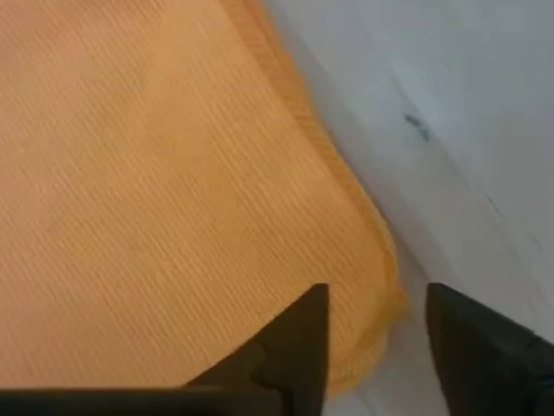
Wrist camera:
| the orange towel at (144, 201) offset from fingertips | Left 7 centimetres, up 2 centimetres, forward 3 centimetres |
